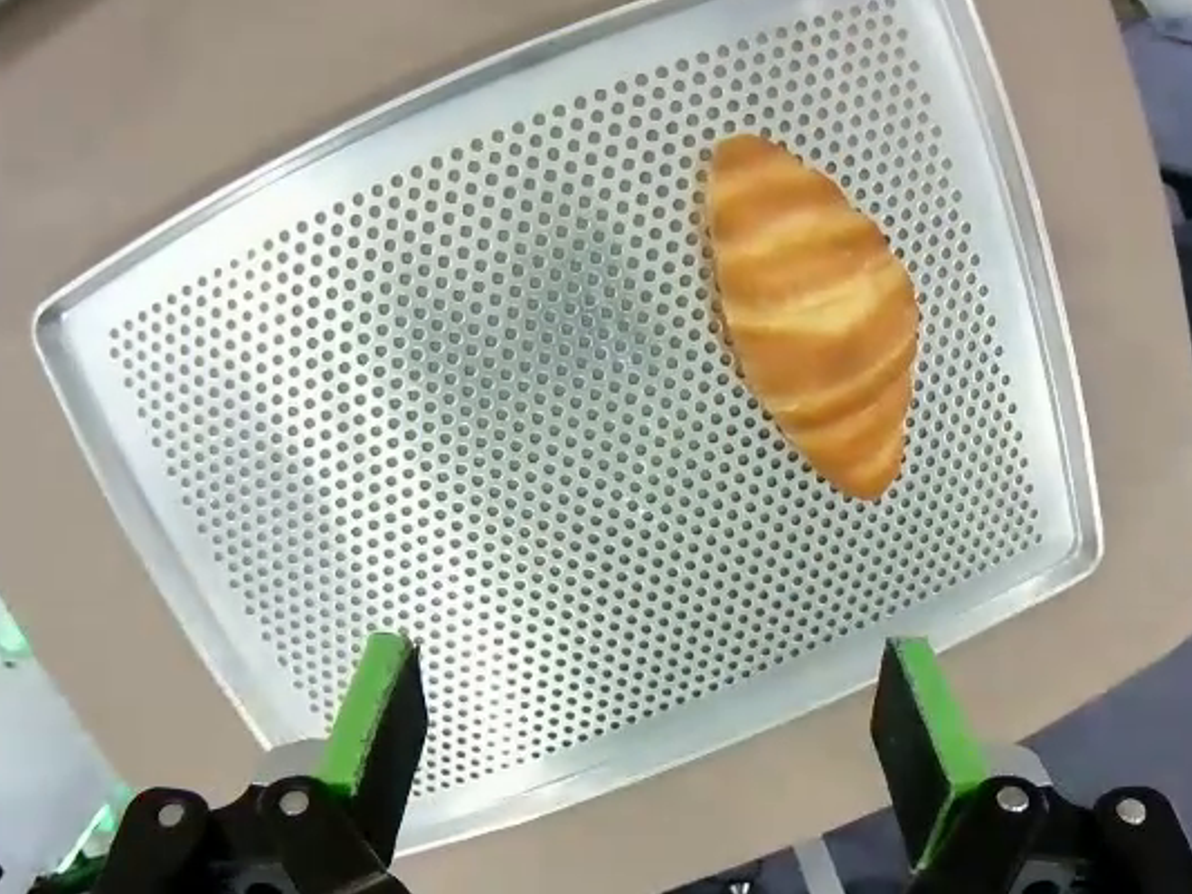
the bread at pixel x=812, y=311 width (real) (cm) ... 6.9
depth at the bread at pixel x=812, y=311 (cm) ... 26.7
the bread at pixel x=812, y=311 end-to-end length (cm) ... 13.7
